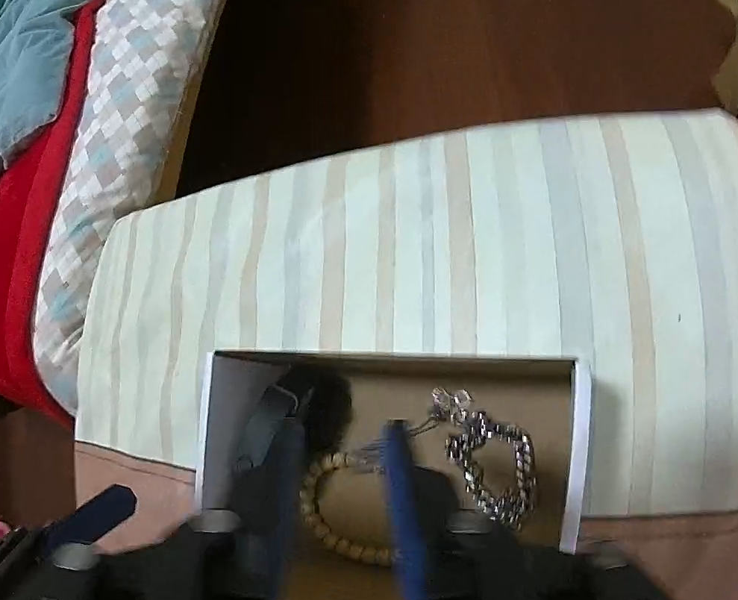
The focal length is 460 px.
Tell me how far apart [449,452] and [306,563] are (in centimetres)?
10.5

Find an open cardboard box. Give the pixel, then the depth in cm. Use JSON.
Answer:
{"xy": [579, 451], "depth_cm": 14.2}

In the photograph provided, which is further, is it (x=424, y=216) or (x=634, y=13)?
(x=634, y=13)

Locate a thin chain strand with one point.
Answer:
(370, 449)

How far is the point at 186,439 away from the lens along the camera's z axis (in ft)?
1.033

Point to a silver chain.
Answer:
(493, 463)

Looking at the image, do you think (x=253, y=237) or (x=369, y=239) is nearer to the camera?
(x=369, y=239)

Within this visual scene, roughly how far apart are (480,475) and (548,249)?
4.84 inches

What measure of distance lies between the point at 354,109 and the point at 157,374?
720 mm

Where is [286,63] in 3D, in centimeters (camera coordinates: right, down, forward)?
(-19.2, -57.9, 100.7)

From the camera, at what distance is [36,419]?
1.224 m

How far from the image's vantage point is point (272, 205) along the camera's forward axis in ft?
1.059

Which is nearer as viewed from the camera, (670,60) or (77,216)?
(77,216)

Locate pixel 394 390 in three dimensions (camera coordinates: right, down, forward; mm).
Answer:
(14, 50, 253)

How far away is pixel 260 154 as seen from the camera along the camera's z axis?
0.972 meters

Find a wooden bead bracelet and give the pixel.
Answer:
[336,545]

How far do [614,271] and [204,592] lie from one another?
22.5 centimetres

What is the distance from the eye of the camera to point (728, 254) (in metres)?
0.181

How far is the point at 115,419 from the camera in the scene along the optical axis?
35.8cm

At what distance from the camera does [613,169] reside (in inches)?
8.68

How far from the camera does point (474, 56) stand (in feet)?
2.601
